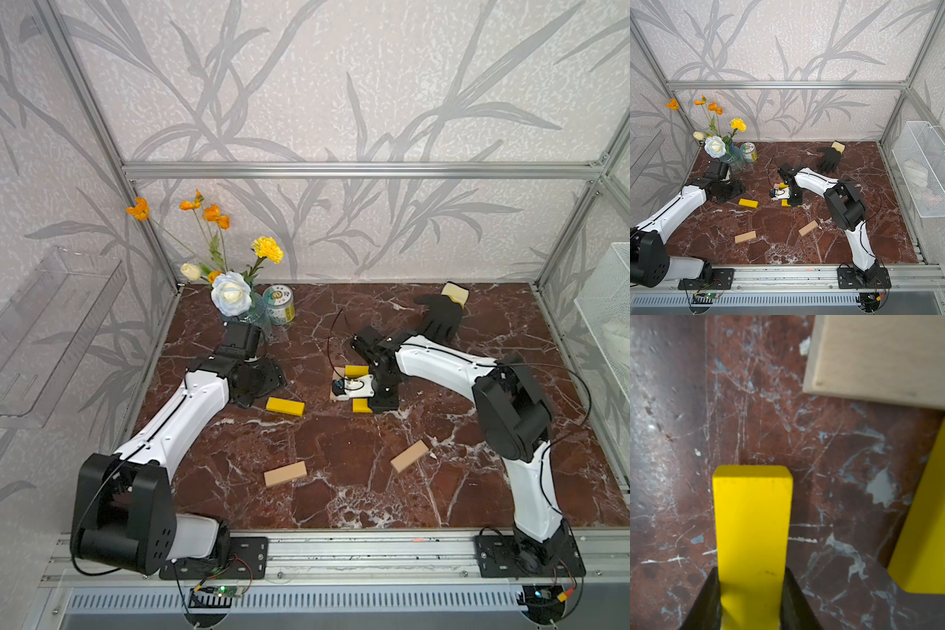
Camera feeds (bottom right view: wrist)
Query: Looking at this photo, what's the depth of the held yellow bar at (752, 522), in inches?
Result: 2.6
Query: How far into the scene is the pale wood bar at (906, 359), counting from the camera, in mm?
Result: 74
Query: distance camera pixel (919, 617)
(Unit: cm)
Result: 15.3
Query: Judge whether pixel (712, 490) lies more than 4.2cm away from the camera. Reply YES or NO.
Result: YES
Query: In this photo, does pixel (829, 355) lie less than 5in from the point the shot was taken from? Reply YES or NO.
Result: YES
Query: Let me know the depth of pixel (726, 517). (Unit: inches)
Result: 2.5
